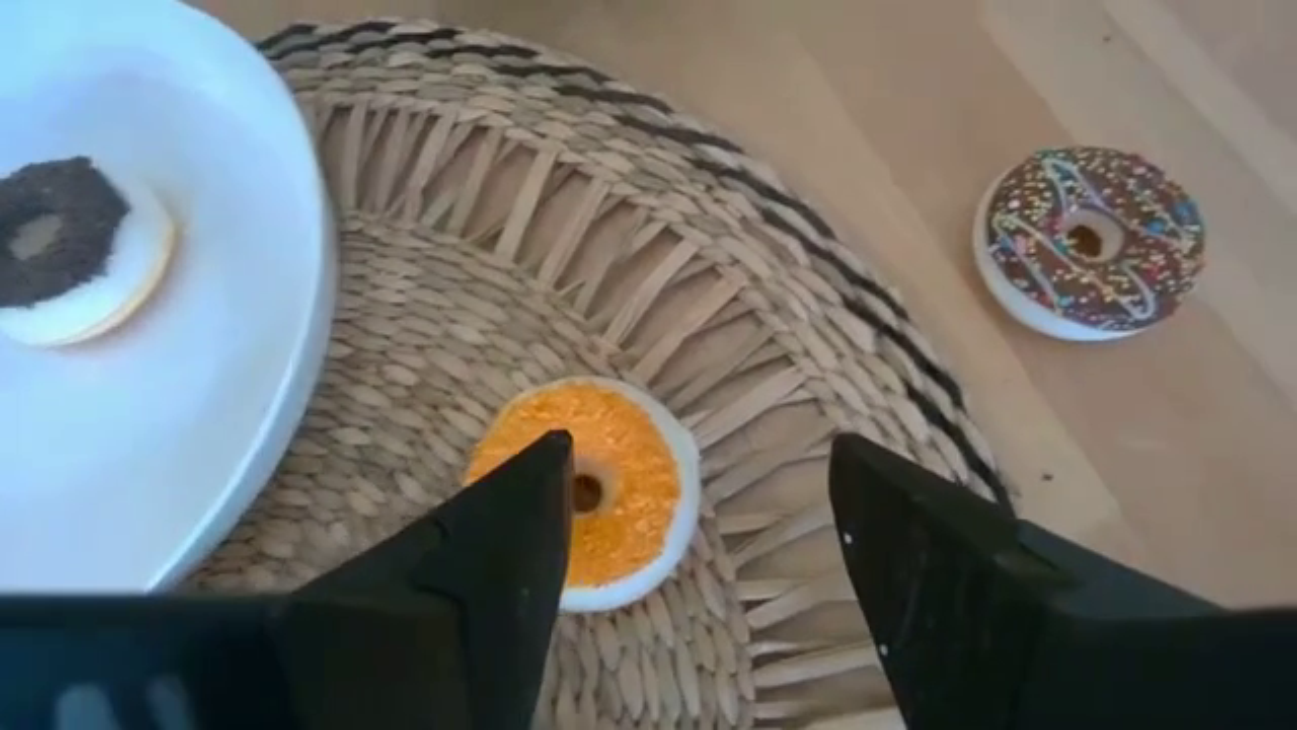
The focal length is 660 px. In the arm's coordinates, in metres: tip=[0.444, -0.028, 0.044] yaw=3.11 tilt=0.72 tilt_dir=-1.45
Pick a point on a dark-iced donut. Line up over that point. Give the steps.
Dark-iced donut: pixel (59, 242)
Going straight down, the gripper lands at: (723, 511)
Gap right in the image ≈ -0.161 m
Gap up in the image ≈ 0.062 m
Image right, in the arm's axes = (cos(yaw), sin(yaw)) = (cos(3.11), sin(3.11)) = (-1.000, 0.032)
Image up, in the arm's axes = (-sin(yaw), cos(yaw)) = (-0.032, -1.000)
Move = gap right * image right + gap up * image up = -0.161 * (-1.000, 0.032) + 0.062 * (-0.032, -1.000) = (0.159, -0.067) m
Goal = tip + move = (0.444, -0.028) + (0.159, -0.067) = (0.603, -0.095) m
Length of the move = sqrt(0.159^2 + (-0.067)^2) = 0.173 m
Lined up already (within 0.02 m)? 0.173 >= 0.02, so no
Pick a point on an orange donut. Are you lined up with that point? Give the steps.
Orange donut: pixel (588, 487)
Going straight down, the gripper lands at: (723, 511)
Gap right in the image ≈ -0.026 m
Gap up in the image ≈ 0.001 m
Image right, in the arm's axes = (cos(yaw), sin(yaw)) = (cos(3.11), sin(3.11)) = (-1.000, 0.032)
Image up, in the arm's axes = (-sin(yaw), cos(yaw)) = (-0.032, -1.000)
Move = gap right * image right + gap up * image up = -0.026 * (-1.000, 0.032) + 0.001 * (-0.032, -1.000) = (0.026, -0.002) m
Goal = tip + move = (0.444, -0.028) + (0.026, -0.002) = (0.470, -0.030) m
Length of the move = sqrt(0.026^2 + (-0.002)^2) = 0.026 m
Lined up (within 0.02 m)? 0.026 >= 0.02, so no
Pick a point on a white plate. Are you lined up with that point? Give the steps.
White plate: pixel (140, 386)
Going straight down, the gripper lands at: (723, 511)
Gap right in the image ≈ -0.149 m
Gap up in the image ≈ 0.031 m
Image right, in the arm's axes = (cos(yaw), sin(yaw)) = (cos(3.11), sin(3.11)) = (-1.000, 0.032)
Image up, in the arm's axes = (-sin(yaw), cos(yaw)) = (-0.032, -1.000)
Move = gap right * image right + gap up * image up = -0.149 * (-1.000, 0.032) + 0.031 * (-0.032, -1.000) = (0.148, -0.036) m
Goal = tip + move = (0.444, -0.028) + (0.148, -0.036) = (0.592, -0.064) m
Length of the move = sqrt(0.148^2 + (-0.036)^2) = 0.152 m
Lined up (within 0.02 m)? 0.152 >= 0.02, so no
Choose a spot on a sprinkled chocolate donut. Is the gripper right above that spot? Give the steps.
Sprinkled chocolate donut: pixel (1097, 240)
Going straight down, the gripper lands at: (723, 511)
Gap right in the image ≈ 0.090 m
Gap up in the image ≈ 0.060 m
Image right, in the arm's axes = (cos(yaw), sin(yaw)) = (cos(3.11), sin(3.11)) = (-1.000, 0.032)
Image up, in the arm's axes = (-sin(yaw), cos(yaw)) = (-0.032, -1.000)
Move = gap right * image right + gap up * image up = 0.090 * (-1.000, 0.032) + 0.060 * (-0.032, -1.000) = (-0.092, -0.057) m
Goal = tip + move = (0.444, -0.028) + (-0.092, -0.057) = (0.352, -0.085) m
Length of the move = sqrt((-0.092)^2 + (-0.057)^2) = 0.108 m
Lined up (within 0.02 m)? 0.108 >= 0.02, so no
